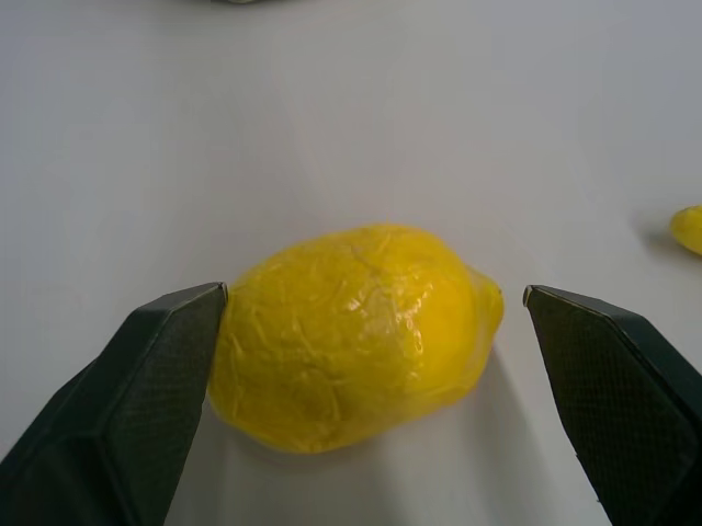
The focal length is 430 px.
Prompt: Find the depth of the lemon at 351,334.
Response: I'd estimate 8.4 centimeters.

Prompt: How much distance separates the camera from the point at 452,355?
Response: The point at 452,355 sits about 9.0 centimeters away.

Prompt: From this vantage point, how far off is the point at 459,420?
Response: About 10.8 centimeters.

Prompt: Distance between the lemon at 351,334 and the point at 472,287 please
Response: 3.2 centimeters

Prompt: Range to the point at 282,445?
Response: Maybe 9.2 centimeters.

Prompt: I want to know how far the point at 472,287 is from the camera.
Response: Maybe 9.8 centimeters.

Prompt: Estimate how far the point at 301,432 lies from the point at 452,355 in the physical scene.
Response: Roughly 3.5 centimeters.

